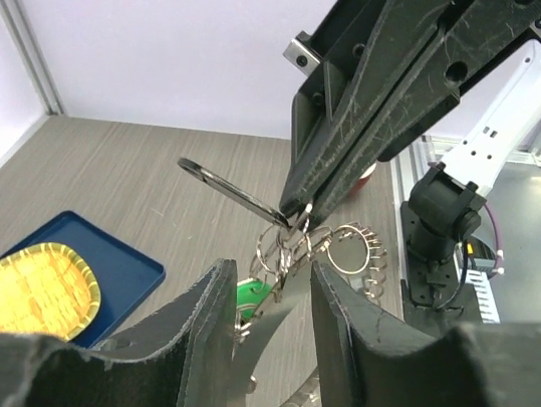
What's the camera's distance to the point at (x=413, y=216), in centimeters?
Approximately 63.5 centimeters.

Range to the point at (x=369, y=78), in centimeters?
Estimated at 14.4 centimeters.

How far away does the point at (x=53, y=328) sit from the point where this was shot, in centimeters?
The point at (x=53, y=328) sits about 48.6 centimeters away.

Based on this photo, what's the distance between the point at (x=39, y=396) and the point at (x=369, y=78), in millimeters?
That's roughly 139 millimeters.

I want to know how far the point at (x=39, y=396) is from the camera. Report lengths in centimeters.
3.2 centimeters, roughly.

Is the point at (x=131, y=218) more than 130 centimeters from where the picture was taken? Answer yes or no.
no

